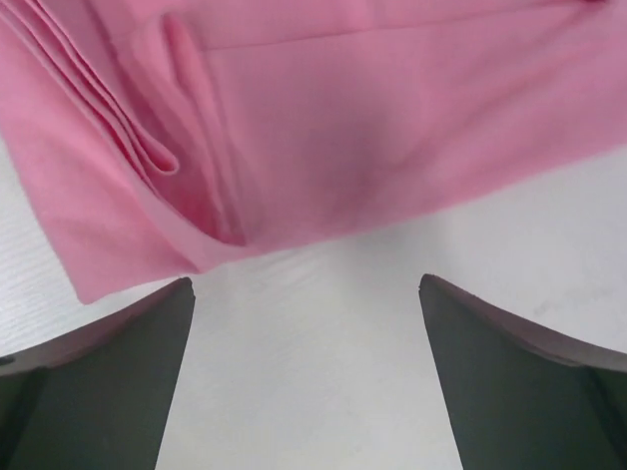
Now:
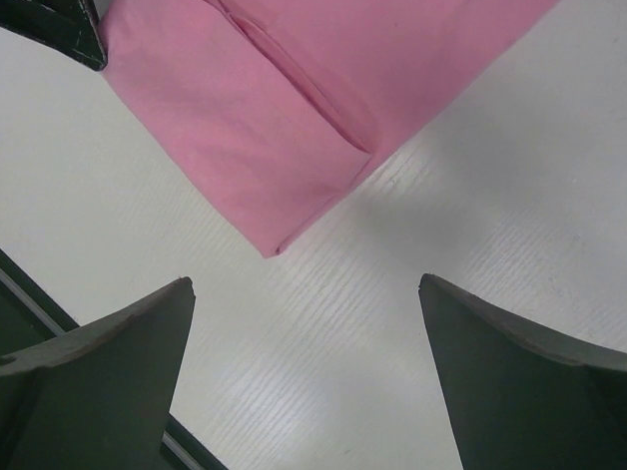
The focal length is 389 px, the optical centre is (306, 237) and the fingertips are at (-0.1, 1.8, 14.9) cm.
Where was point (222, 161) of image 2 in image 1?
[75, 175]
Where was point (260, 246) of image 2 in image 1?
[81, 290]
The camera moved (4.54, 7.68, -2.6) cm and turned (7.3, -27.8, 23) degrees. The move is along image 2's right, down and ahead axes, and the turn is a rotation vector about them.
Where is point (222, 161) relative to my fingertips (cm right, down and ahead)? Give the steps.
Match in image 1: (75, 175)
Lens distortion: small
Without the rotation = (75, 175) rotated by (-7.3, 27.8, -23) degrees = (287, 277)
Shift in y = 277 − 161 = 116 px
Pixels from centre = 277 − 237 = 40 px
Depth = (focal length × move down − pixels from centre × move ahead) / shift = (389 × 7.68 − 40 × (-2.6)) / 116 = (2987.52 − (-104)) / 116 = 3091.52 / 116 = 26.7 cm
Right of the camera = (x − centre x) × depth / focal length = (222 − 306) × 26.7 / 389 = -5.8 cm
Down from the camera = (y − centre y) × depth / focal length = (161 − 237) × 26.7 / 389 = -5.2 cm
From the fingertips = (right, down, depth) − fingertips = (-5.8, -5.2, 26.7) − (-0.1, 1.8, 14.9) = (-5.7, -7.0, 11.8) cm
If I closed now, would that point be between the fingertips? no
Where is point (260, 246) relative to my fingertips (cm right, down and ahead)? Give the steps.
Match in image 1: (81, 290)
Lens distortion: small
Without the rotation = (81, 290) rotated by (-7.3, 27.8, -23) degrees = (326, 373)
Shift in y = 373 − 246 = 127 px
Pixels from centre = 373 − 237 = 136 px
Depth = (focal length × move down − pixels from centre × move ahead) / shift = (389 × 7.68 − 136 × (-2.6)) / 127 = (2987.52 − (-353.6)) / 127 = 3341.12 / 127 = 26.3 cm
Right of the camera = (x − centre x) × depth / focal length = (260 − 306) × 26.3 / 389 = -3.1 cm
Down from the camera = (y − centre y) × depth / focal length = (246 − 237) × 26.3 / 389 = 0.6 cm
From the fingertips = (right, down, depth) − fingertips = (-3.1, 0.6, 26.3) − (-0.1, 1.8, 14.9) = (-3.0, -1.2, 11.4) cm
If I closed now, would that point be between the fingertips? no
